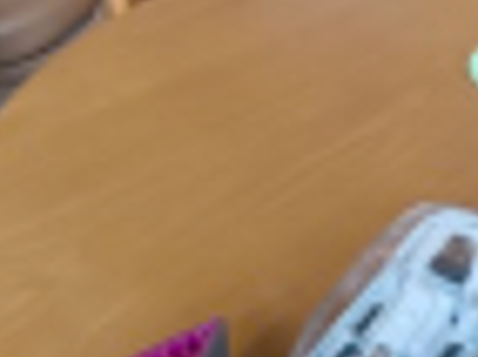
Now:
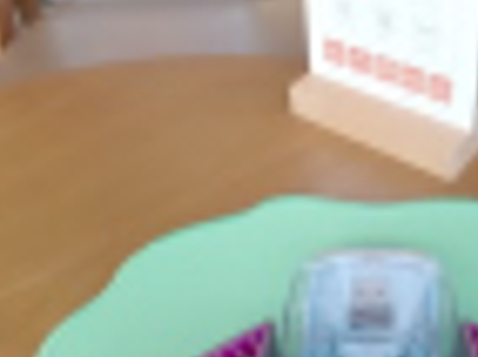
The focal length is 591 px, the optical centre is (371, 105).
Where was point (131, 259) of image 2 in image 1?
out of view
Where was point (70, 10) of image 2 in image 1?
out of view
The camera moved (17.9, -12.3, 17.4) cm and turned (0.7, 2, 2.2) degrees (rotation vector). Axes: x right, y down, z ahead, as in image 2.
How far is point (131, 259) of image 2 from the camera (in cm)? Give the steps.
Match in image 1: out of view, so can't triangulate
Estimated depth ≈ 24.3 cm
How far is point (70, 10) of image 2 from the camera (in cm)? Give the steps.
Match in image 1: out of view, so can't triangulate
Estimated depth ≈ 71.7 cm
